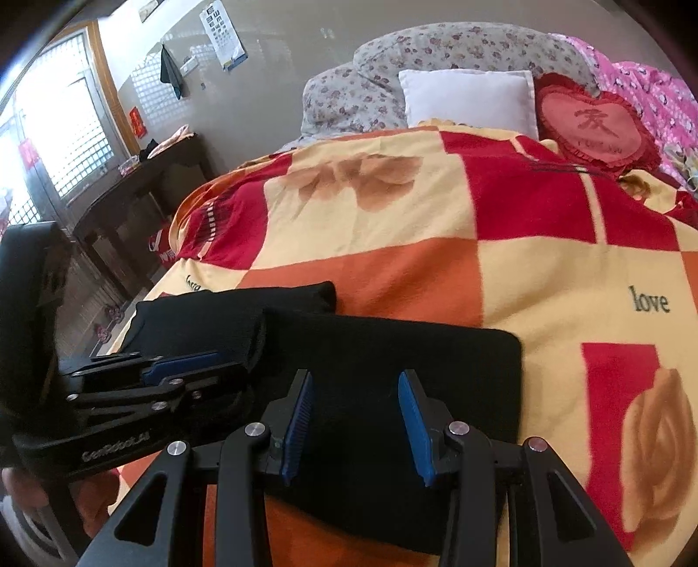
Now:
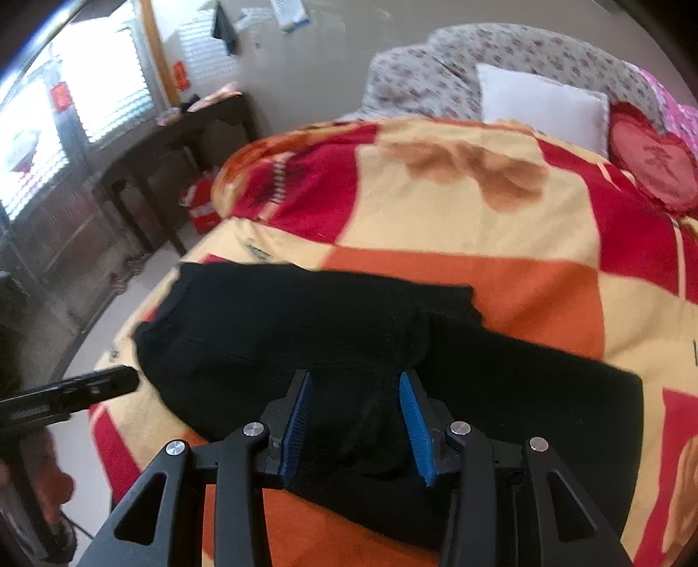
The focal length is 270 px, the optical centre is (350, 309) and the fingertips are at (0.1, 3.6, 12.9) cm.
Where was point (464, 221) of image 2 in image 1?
[340, 227]
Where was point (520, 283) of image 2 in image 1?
[383, 270]
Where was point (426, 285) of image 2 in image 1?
[293, 288]
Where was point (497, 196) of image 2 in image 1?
[369, 198]
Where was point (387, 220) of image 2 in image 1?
[284, 240]
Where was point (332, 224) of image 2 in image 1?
[248, 253]
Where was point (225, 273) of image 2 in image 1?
[165, 304]
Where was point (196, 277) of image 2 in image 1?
[147, 311]
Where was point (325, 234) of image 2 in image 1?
[242, 262]
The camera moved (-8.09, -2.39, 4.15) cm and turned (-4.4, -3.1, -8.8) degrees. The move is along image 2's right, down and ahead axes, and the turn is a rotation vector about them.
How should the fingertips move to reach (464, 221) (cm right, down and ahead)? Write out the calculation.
Match in image 1: (340, 227)
Lens distortion: too large to triangulate
Estimated depth ≈ 21.0 cm
Right of the camera ≈ 9.9 cm
Down from the camera ≈ -7.7 cm
Offset = (right, down, depth) − fingertips = (9.9, -7.7, 21.0) − (0.1, 3.6, 12.9) = (9.8, -11.3, 8.1) cm
Between the fingers? no
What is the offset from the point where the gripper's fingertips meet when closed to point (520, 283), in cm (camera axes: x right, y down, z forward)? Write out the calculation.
Match in image 1: (383, 270)
Lens distortion: too large to triangulate
Estimated depth ≈ 17.0 cm
Right of the camera ≈ 12.5 cm
Down from the camera ≈ -1.9 cm
Offset = (right, down, depth) − fingertips = (12.5, -1.9, 17.0) − (0.1, 3.6, 12.9) = (12.4, -5.5, 4.1) cm
Between the fingers? no
